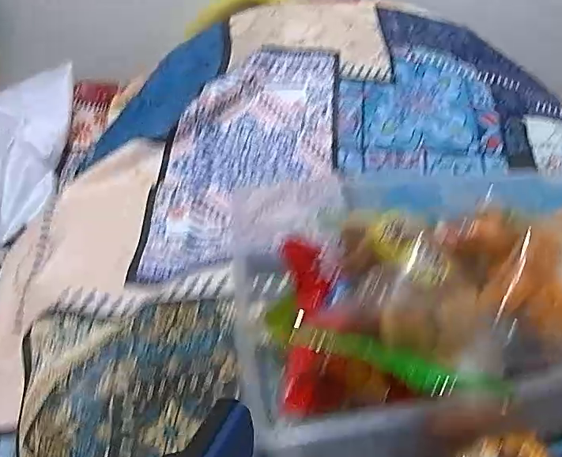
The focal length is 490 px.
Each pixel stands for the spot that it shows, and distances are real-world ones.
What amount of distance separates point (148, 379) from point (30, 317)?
4.72 inches

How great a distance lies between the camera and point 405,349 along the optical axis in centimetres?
16.6

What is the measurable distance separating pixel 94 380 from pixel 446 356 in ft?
0.68

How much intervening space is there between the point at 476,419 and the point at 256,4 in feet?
4.45

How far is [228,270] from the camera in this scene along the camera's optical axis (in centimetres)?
32.8

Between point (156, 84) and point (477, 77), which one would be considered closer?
point (477, 77)

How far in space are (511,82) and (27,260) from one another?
1.967 feet

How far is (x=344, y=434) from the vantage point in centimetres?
16.5

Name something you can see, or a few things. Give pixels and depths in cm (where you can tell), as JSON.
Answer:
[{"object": "clear plastic box", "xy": [333, 437]}, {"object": "bed", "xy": [112, 271], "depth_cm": 34.7}]

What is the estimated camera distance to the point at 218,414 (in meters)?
0.10

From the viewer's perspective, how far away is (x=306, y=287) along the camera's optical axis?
221 millimetres

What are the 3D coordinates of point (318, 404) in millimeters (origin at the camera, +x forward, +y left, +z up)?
(178, -12, -67)

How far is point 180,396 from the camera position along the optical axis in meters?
0.26

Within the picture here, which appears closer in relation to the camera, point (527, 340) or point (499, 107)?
point (527, 340)

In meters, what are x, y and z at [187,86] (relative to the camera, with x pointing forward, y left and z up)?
(0.575, 0.121, 0.172)

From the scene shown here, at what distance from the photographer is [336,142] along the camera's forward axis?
19.63 inches

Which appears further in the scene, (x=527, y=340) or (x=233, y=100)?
(x=233, y=100)

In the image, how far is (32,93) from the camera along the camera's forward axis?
2.642 ft
